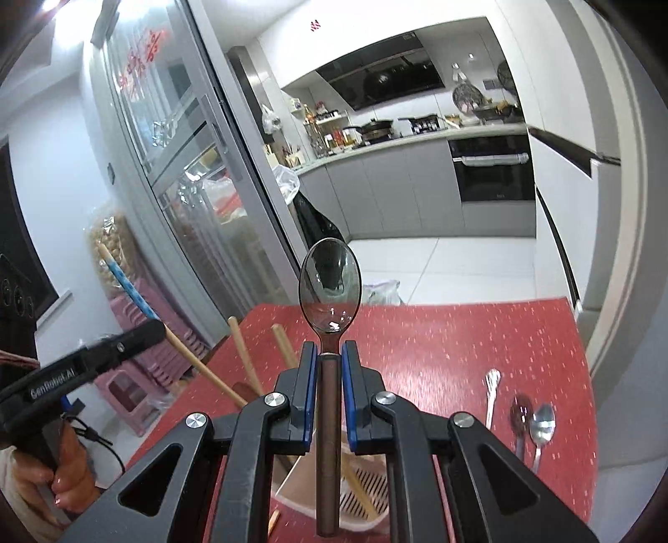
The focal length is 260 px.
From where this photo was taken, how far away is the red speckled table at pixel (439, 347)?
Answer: Looks like 38.2 centimetres.
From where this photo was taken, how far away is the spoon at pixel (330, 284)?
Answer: Looks like 13.4 centimetres.
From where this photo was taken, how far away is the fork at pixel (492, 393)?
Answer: Looks like 26.9 centimetres.
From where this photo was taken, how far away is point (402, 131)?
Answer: Looks like 171.5 centimetres.
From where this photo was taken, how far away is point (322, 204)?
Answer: Looks like 218.1 centimetres.
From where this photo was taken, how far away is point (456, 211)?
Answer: Looks like 163.1 centimetres.
